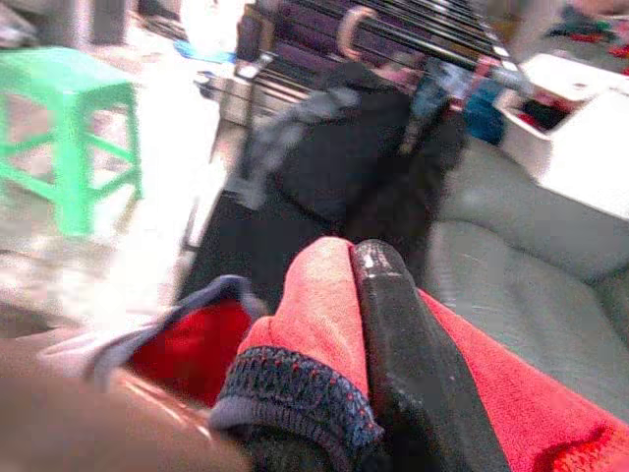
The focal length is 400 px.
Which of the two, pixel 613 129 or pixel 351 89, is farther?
pixel 613 129

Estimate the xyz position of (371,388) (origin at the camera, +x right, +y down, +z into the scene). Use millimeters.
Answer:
(8, 23, 57)

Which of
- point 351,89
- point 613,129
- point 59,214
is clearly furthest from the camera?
point 59,214

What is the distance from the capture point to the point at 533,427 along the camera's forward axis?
0.072 meters

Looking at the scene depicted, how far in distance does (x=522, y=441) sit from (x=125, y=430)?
0.245 ft

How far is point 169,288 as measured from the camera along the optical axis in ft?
3.533

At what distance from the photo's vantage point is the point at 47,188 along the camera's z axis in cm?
109.3

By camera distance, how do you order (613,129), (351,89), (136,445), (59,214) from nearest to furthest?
(136,445), (351,89), (613,129), (59,214)

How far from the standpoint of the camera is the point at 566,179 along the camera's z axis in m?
0.933

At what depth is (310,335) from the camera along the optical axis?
63 millimetres

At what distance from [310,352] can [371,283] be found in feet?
0.053

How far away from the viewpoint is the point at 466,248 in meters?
0.880

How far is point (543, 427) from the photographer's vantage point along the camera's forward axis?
71 millimetres

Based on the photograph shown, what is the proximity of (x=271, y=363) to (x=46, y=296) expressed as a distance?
3.615 feet

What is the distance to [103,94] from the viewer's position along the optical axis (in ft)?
3.201

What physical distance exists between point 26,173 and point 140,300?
511 millimetres

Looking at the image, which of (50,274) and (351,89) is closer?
(351,89)

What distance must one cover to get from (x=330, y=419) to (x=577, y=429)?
44 millimetres

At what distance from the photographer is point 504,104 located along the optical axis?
1.101 meters

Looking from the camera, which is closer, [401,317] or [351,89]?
[401,317]

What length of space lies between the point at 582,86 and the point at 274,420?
1.180 meters

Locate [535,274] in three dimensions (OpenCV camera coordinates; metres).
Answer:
(0.499, 0.096, 0.905)

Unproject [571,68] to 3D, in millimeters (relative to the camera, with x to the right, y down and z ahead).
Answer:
(667, -428, 1037)
